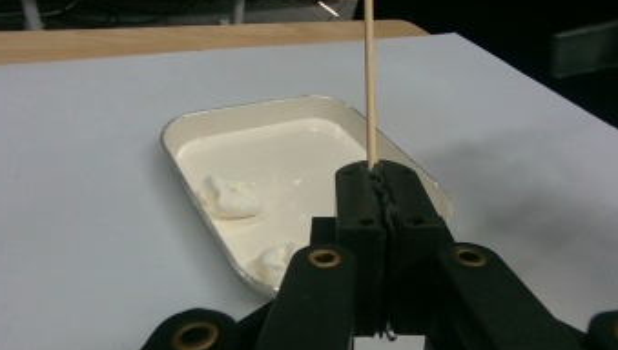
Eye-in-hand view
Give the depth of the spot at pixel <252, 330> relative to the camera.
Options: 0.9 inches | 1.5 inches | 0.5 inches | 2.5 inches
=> 2.5 inches
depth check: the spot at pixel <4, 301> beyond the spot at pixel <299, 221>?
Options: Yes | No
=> No
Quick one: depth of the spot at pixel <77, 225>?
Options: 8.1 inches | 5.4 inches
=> 8.1 inches
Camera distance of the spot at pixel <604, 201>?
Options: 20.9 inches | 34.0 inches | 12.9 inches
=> 12.9 inches
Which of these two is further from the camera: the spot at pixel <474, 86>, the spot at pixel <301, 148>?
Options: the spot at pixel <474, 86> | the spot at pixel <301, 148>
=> the spot at pixel <474, 86>
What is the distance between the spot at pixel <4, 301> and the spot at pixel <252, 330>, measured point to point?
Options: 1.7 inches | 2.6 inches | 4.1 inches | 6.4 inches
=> 6.4 inches
